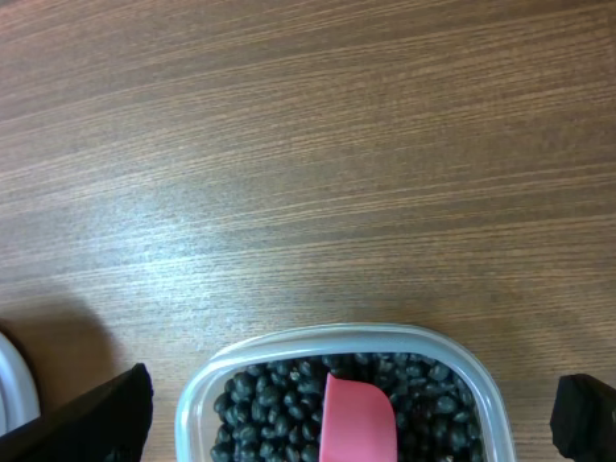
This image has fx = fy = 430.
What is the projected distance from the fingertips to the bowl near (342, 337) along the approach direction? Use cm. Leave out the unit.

8.9

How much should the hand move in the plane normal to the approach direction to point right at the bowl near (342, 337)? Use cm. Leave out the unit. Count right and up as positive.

-0.9, -5.3

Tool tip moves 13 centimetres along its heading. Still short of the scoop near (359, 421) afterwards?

no

